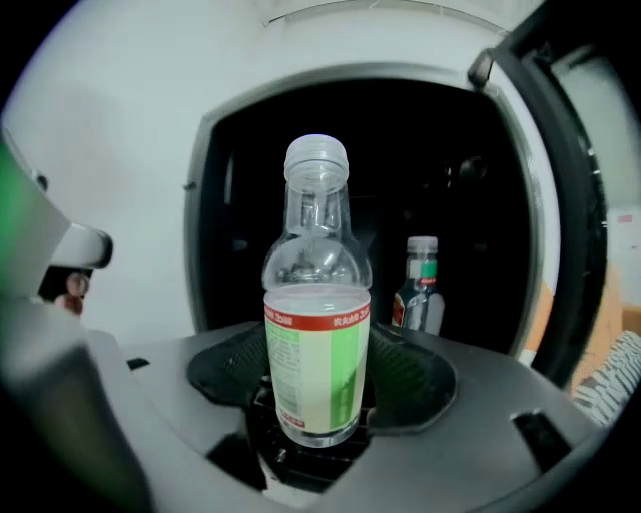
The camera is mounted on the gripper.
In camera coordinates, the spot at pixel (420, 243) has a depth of 171 millimeters.
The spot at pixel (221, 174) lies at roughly 152 millimeters from the camera.
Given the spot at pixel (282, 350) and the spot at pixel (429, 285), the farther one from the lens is the spot at pixel (429, 285).
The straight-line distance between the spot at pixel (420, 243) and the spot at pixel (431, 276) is 43 millimeters.
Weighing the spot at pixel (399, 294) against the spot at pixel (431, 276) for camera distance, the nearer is the spot at pixel (431, 276).
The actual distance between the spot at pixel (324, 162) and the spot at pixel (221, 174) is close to 151 millimeters.
